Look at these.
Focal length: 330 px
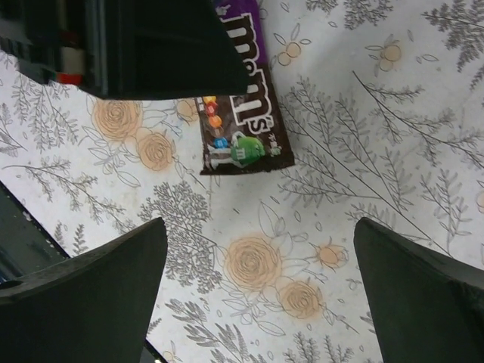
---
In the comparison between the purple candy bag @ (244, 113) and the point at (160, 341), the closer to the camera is the purple candy bag @ (244, 113).
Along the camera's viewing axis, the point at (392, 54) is 0.194 meters out.
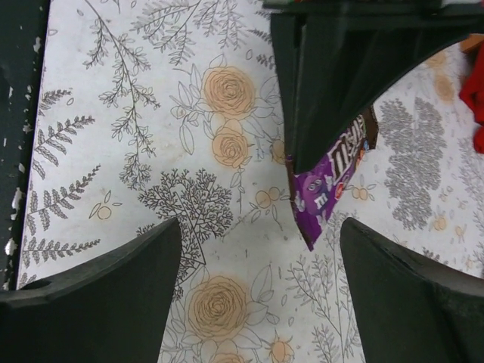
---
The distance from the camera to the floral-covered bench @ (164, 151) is 0.211 meters.
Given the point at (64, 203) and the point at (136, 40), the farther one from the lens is the point at (136, 40).
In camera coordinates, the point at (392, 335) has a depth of 0.087 meters.
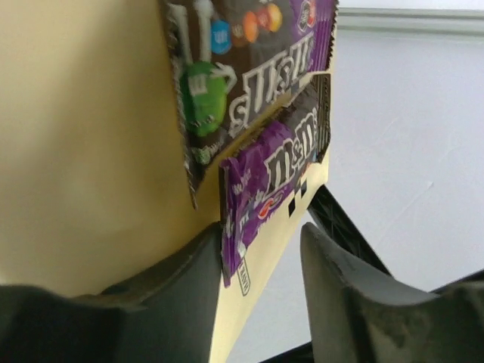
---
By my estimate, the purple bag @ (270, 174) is 0.147 meters from the camera.
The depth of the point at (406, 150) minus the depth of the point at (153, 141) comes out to 0.335 meters.
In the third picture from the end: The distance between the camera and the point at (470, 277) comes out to 0.075 meters.
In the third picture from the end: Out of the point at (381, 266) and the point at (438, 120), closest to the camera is the point at (381, 266).
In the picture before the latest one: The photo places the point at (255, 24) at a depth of 0.253 meters.
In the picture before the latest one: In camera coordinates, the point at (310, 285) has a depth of 0.233 meters.
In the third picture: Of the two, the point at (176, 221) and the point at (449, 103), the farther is the point at (449, 103).
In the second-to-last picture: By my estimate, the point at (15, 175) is 0.180 meters from the camera.
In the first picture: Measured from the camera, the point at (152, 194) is 0.245 meters away.
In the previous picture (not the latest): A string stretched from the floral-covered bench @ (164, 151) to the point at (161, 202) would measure 0.033 meters.
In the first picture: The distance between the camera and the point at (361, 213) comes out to 0.208 meters.
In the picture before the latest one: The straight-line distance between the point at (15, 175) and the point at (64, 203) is 0.028 meters.
